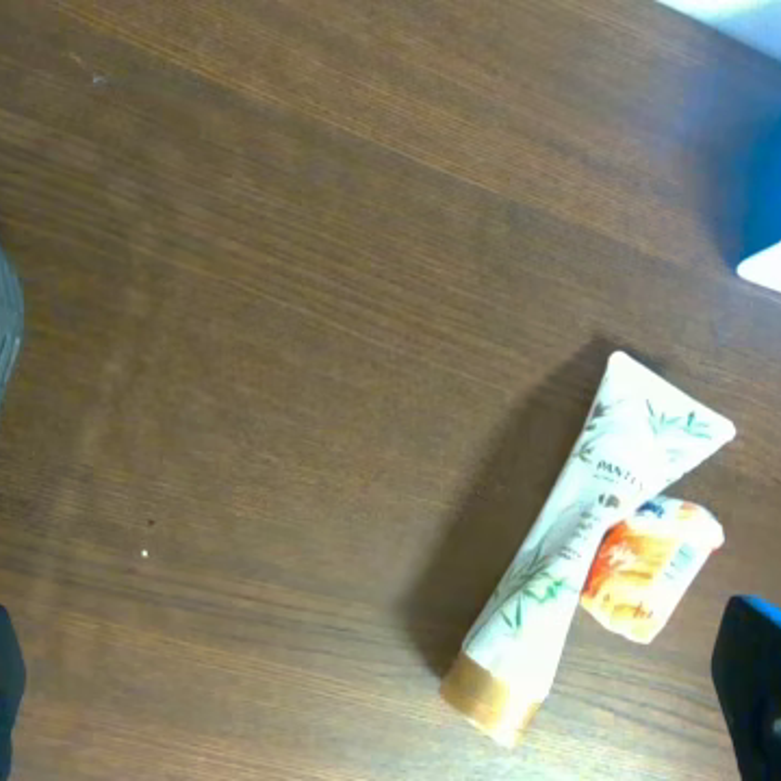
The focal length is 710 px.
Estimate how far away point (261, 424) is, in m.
0.37
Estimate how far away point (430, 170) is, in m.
0.39
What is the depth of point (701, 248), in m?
0.43
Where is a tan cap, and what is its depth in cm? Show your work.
Pixel: (497, 712)
Endpoints: (447, 675), (523, 726)
Size in the image = √((523 - 447)² + (726 - 675)²) = 92 px
Physical size ≈ 4.4 cm
Distance from the camera = focal length · physical size / size in the image = 710 · 4.4 / 92 = 34.0 cm
